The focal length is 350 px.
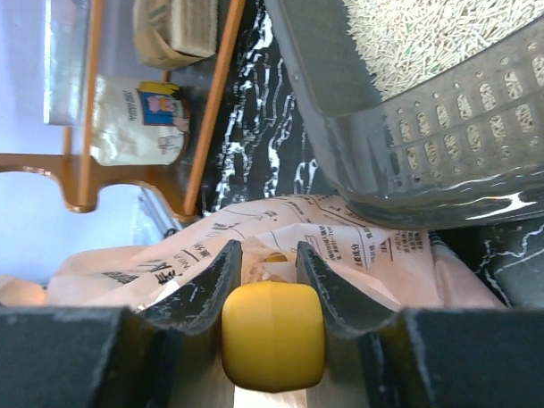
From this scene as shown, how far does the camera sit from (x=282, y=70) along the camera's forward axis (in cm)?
37.4

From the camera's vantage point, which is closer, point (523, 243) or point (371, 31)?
point (523, 243)

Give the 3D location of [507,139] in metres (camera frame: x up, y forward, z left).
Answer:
(0.027, 0.142, -0.097)

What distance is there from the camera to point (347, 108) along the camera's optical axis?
0.753 feet

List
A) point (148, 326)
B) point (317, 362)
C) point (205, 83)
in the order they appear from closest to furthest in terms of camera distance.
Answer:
point (148, 326)
point (317, 362)
point (205, 83)

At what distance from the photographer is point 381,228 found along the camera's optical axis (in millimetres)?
218

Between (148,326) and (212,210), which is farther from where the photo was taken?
(212,210)

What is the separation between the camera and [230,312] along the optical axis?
0.08m

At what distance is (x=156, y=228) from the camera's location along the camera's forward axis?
69.3 centimetres

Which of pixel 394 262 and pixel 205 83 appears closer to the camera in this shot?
pixel 394 262

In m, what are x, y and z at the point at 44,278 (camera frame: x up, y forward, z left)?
(-0.158, 0.741, 0.485)

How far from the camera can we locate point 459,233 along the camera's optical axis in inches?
9.40

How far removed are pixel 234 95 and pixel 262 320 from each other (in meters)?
0.41

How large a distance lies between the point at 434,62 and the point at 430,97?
75mm

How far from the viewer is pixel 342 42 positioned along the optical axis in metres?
0.27

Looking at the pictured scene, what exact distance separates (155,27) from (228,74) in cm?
11.0

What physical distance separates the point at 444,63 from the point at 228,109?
29.6cm

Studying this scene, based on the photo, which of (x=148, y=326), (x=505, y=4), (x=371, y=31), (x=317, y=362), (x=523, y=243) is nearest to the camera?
(x=148, y=326)

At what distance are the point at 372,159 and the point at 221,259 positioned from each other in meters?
0.11

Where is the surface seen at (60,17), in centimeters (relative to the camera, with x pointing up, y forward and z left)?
(20.6, 38.6, 23.4)

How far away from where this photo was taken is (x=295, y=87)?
8.71 inches

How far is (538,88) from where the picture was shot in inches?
5.28

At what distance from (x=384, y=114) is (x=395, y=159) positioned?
26 millimetres
